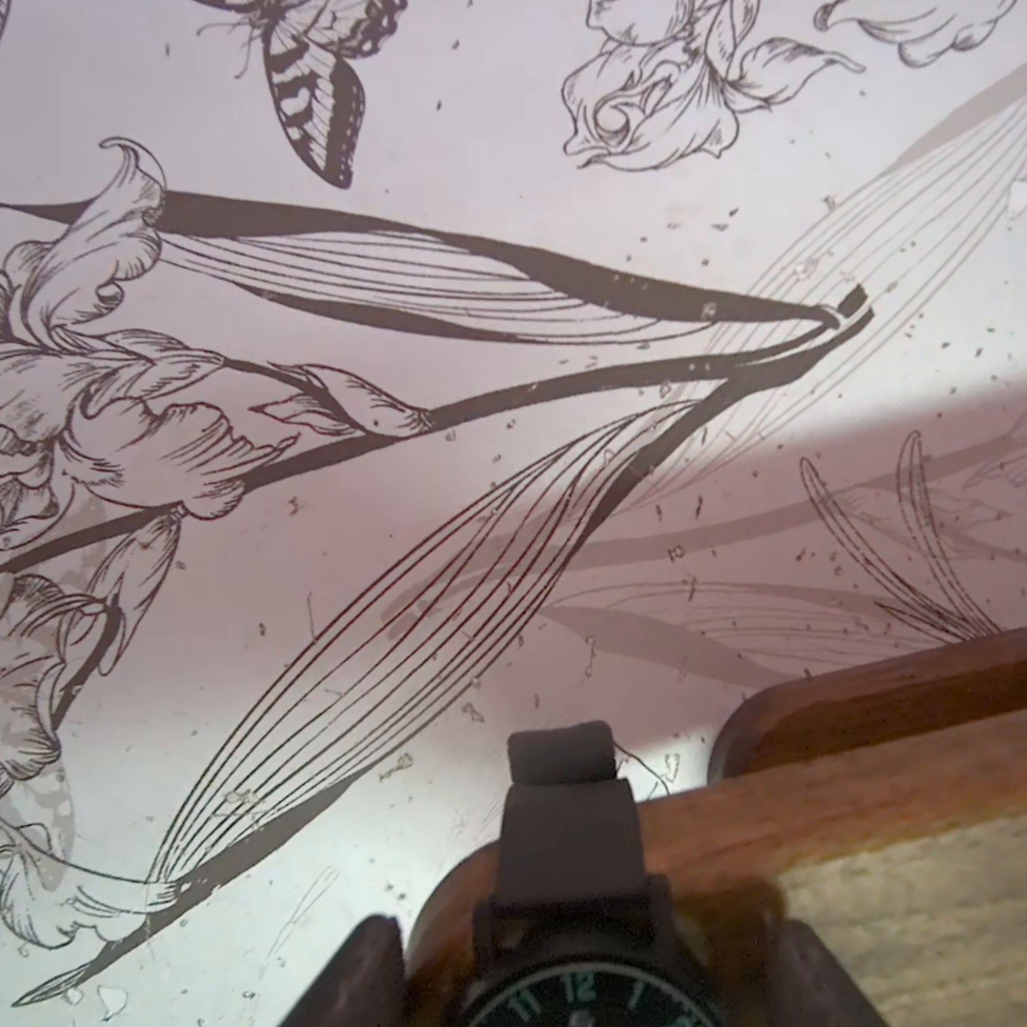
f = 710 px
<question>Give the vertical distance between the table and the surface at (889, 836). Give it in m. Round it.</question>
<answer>0.09</answer>
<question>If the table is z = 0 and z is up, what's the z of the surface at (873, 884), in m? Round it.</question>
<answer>0.09</answer>
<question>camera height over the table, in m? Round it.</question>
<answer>0.18</answer>
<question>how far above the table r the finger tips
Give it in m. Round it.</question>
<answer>0.09</answer>
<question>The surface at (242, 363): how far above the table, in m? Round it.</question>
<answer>0.00</answer>
